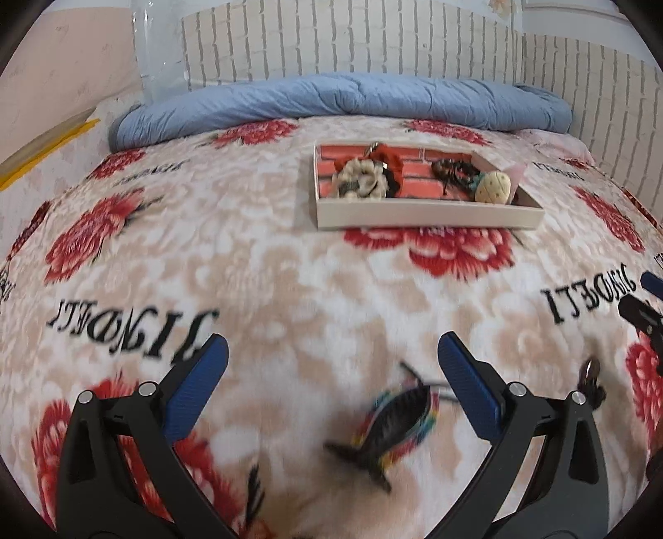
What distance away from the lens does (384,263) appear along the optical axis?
0.239m

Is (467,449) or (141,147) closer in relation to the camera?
(467,449)

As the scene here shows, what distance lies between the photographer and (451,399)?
0.140 meters

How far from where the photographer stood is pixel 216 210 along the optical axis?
0.314 meters

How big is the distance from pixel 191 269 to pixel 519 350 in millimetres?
313

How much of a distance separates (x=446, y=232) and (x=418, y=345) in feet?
0.523

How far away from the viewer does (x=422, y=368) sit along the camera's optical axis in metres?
0.161

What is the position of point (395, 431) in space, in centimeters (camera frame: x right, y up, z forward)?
(3.4, -9.0, 11.4)

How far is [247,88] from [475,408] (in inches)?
38.90

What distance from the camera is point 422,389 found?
13.4 cm

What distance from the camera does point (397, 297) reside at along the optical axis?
20.9 cm

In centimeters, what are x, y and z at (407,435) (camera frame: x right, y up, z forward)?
(4.1, -9.2, 11.0)

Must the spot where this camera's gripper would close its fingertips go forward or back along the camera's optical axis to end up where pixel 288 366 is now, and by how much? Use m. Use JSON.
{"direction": "forward", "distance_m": 0.035}

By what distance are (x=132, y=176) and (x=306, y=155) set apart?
1.554 ft

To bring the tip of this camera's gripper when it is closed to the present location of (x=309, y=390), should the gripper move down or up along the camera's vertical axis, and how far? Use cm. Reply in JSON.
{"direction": "down", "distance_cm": 4.8}

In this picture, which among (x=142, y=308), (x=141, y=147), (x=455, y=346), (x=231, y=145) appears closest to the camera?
(x=455, y=346)

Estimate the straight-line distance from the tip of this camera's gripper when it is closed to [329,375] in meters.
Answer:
0.050

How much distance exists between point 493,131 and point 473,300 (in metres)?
0.910

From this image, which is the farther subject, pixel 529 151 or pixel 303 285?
pixel 529 151

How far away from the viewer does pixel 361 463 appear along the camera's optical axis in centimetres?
10.0

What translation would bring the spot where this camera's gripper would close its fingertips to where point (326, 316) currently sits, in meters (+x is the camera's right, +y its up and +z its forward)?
(-0.004, -0.006, 0.067)

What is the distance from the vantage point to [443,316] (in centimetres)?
19.2

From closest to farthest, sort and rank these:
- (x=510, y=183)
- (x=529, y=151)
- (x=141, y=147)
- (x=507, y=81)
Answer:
(x=510, y=183)
(x=529, y=151)
(x=141, y=147)
(x=507, y=81)

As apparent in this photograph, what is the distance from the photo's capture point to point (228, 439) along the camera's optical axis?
0.121m

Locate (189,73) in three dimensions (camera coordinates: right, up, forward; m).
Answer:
(-0.708, 0.952, 0.861)

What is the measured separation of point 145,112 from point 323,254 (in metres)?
1.029
